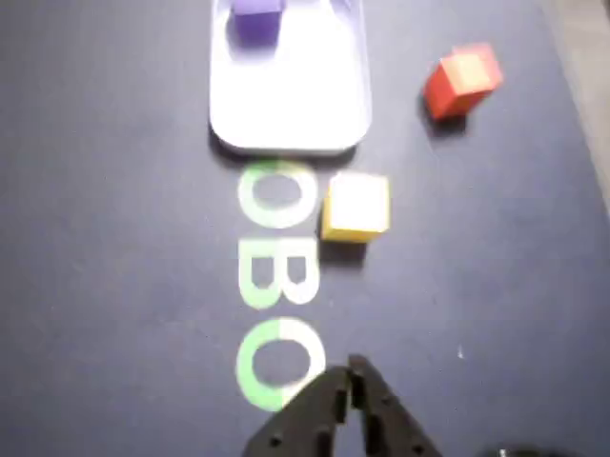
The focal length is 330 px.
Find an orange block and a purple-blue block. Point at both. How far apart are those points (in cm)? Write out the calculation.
Orange block: pixel (464, 76), depth ≈ 16.2 cm
Purple-blue block: pixel (257, 18), depth ≈ 15.3 cm
Difference in the image plane ≈ 10.2 cm
Depth difference = 16.2 - 15.3 = 0.9 cm
Distance = √(difference in the image plane² + depth difference²) = √(10.2² + 0.9²) = 10.2 cm
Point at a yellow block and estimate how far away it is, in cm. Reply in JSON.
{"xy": [356, 202], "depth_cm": 13.9}
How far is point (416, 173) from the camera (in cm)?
17.4
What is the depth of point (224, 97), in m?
0.16
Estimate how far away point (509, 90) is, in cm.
19.9
